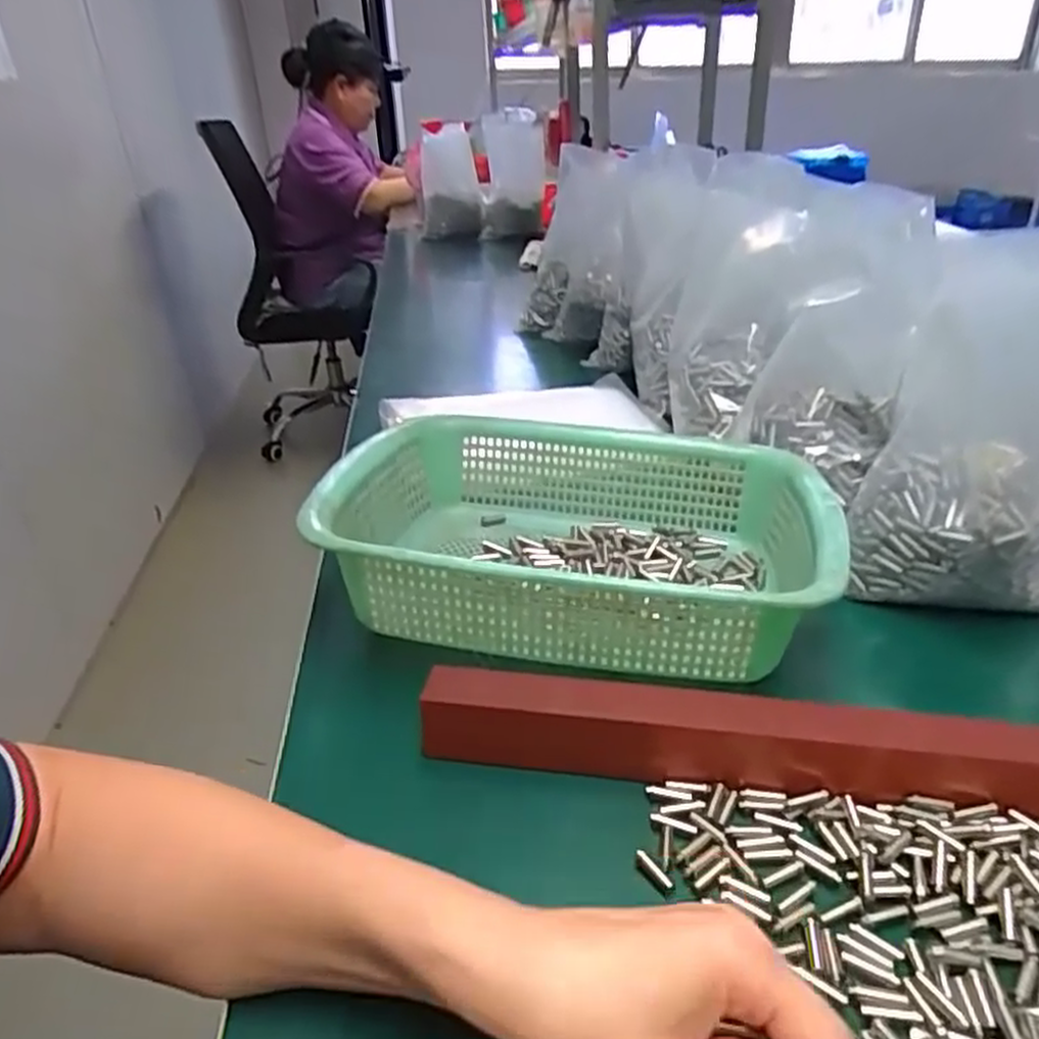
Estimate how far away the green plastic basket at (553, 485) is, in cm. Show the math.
Edges: (297, 517), (850, 576)
Physical size: about 35.3 cm
Apparent size = sqrt((850 - 297)^2 + (576 - 517)^2) = 556 px
Focal length: about 770 px
Depth = focal length * physical size / apparent size = 770 * 35.3 / 556 = 48.9 cm
